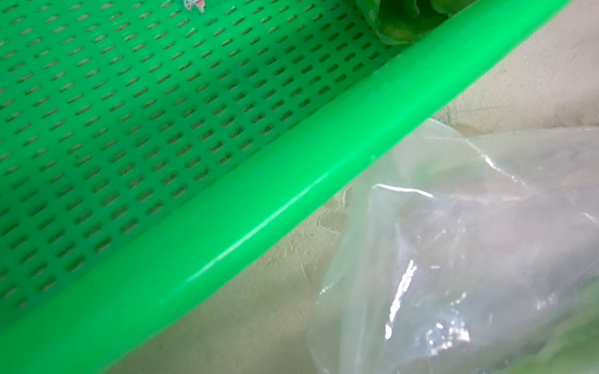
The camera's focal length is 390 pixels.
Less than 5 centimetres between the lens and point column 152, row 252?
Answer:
No
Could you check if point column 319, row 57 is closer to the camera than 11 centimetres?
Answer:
No
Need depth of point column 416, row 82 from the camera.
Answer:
Depth: 8.8 centimetres.
